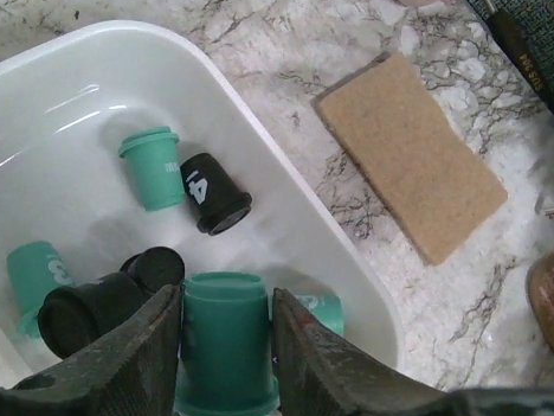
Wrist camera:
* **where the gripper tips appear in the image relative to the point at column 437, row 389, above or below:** Above
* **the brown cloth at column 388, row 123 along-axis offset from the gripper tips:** 209 millimetres
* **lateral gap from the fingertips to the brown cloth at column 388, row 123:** Right by 125 millimetres
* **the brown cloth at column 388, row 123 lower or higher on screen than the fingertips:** Higher
